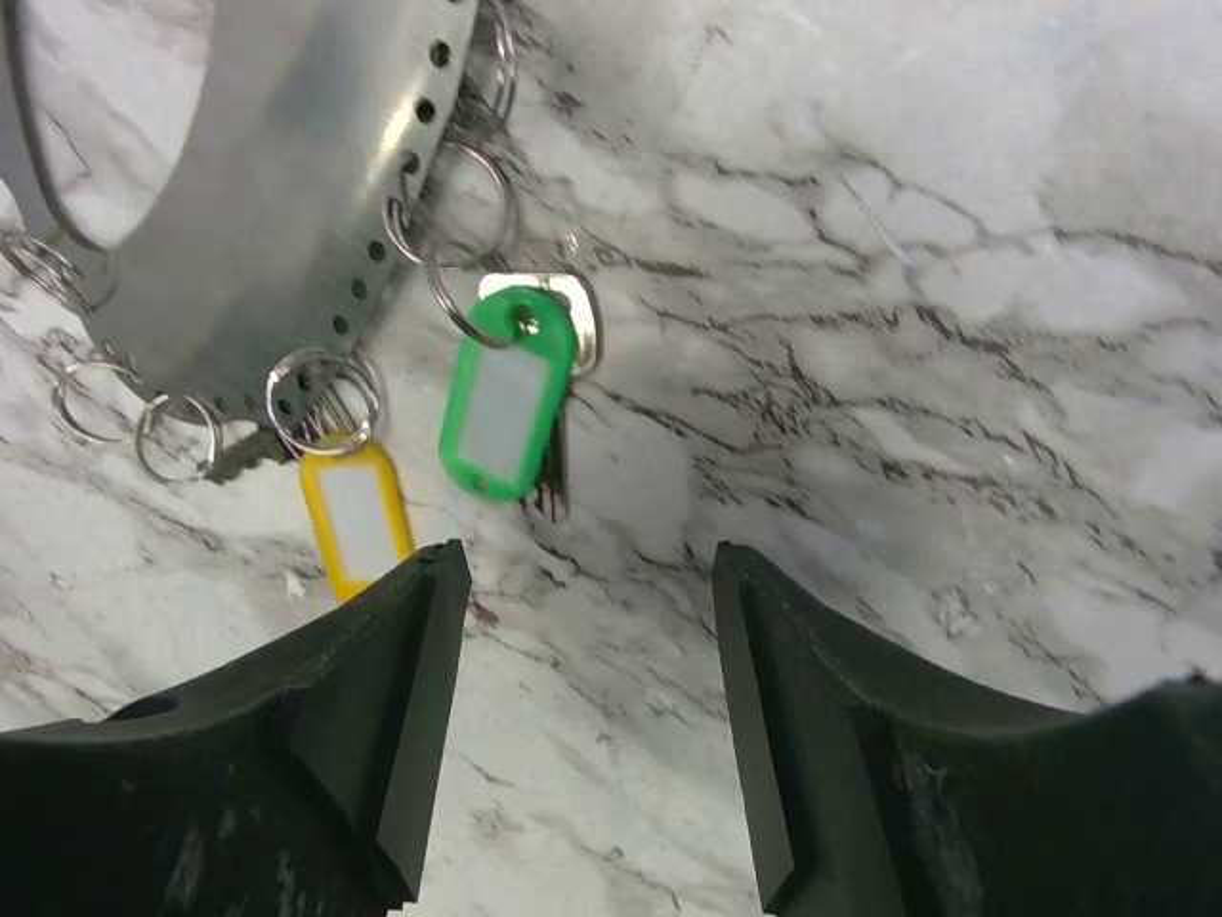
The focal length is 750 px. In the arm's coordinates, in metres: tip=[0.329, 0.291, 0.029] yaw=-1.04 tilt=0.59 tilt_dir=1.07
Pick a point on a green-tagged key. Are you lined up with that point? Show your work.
Green-tagged key: at (506, 392)
Spot straight below the gripper: (608, 535)
Offset right in the image: about -0.020 m
Offset up in the image: about 0.031 m
Image right, in the arm's axes = (cos(yaw), sin(yaw)) = (cos(-1.04), sin(-1.04)) = (0.506, -0.862)
Image up, in the arm's axes = (-sin(yaw), cos(yaw)) = (0.862, 0.506)
Move = offset right * image right + offset up * image up = -0.020 * (0.506, -0.862) + 0.031 * (0.862, 0.506) = (0.017, 0.033) m
New position = tip + move = (0.329, 0.291) + (0.017, 0.033) = (0.346, 0.324) m
Distance to move = sqrt(0.017^2 + 0.033^2) = 0.037 m
Lined up (within 0.02 m)? 0.037 >= 0.02, so no
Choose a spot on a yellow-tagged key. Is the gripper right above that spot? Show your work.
Yellow-tagged key: at (354, 497)
Spot straight below the gripper: (608, 535)
Offset right in the image: about -0.062 m
Offset up in the image: about 0.003 m
Image right, in the arm's axes = (cos(yaw), sin(yaw)) = (cos(-1.04), sin(-1.04)) = (0.506, -0.862)
Image up, in the arm's axes = (-sin(yaw), cos(yaw)) = (0.862, 0.506)
Move = offset right * image right + offset up * image up = -0.062 * (0.506, -0.862) + 0.003 * (0.862, 0.506) = (-0.029, 0.055) m
New position = tip + move = (0.329, 0.291) + (-0.029, 0.055) = (0.300, 0.346) m
Distance to move = sqrt((-0.029)^2 + 0.055^2) = 0.062 m
Lined up (within 0.02 m)? 0.062 >= 0.02, so no
